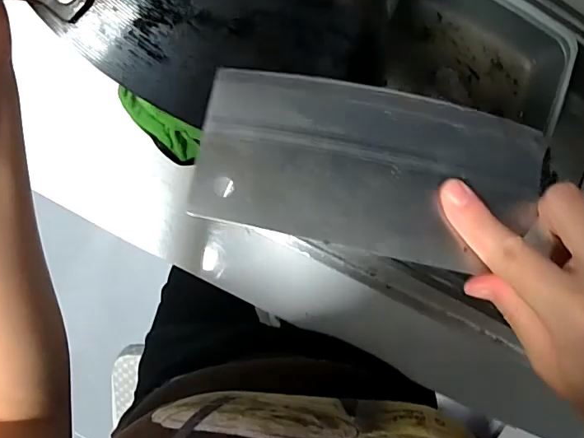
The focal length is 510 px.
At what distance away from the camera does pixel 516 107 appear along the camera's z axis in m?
0.653

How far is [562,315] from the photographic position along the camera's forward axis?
0.181 meters

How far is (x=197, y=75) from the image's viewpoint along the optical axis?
0.246 m

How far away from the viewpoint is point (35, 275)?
25.3 centimetres

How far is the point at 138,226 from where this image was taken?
0.527 metres

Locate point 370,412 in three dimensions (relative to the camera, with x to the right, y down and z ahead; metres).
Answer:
(0.042, 0.096, 0.240)

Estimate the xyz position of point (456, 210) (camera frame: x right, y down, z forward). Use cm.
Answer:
(7.6, -0.4, 22.4)

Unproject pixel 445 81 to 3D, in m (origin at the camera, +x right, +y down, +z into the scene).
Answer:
(0.204, -0.174, 0.620)

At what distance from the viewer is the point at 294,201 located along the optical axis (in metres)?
0.237

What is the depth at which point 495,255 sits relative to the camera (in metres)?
0.209

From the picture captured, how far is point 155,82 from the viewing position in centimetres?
24.3

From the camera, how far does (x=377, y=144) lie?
9.38 inches
